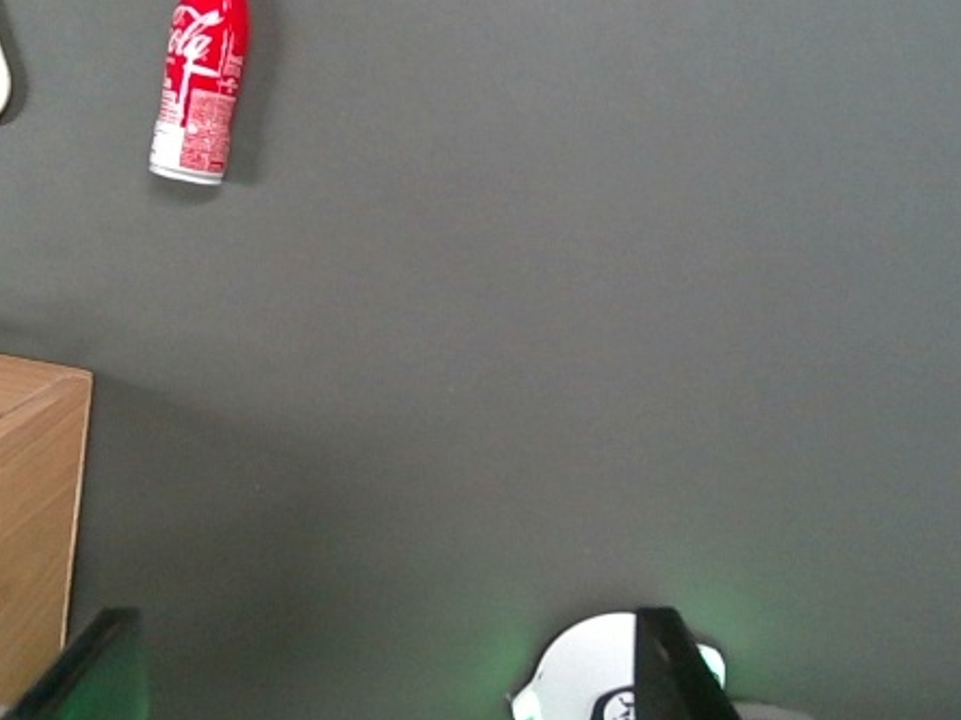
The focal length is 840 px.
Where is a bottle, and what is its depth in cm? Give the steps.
Position in the image: (208, 44)
Edges: (169, 36), (246, 49)
Span in pixels = sqrt((246 - 169)**2 + (49 - 36)**2) = 78 px
Actual span ~ 5.2 cm
Distance from the camera = focal length * actual span / span in pixels = 840 * 5.2 / 78 = 56.0 cm
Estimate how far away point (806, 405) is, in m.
0.678
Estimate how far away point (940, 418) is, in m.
0.682
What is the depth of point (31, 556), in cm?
58.4
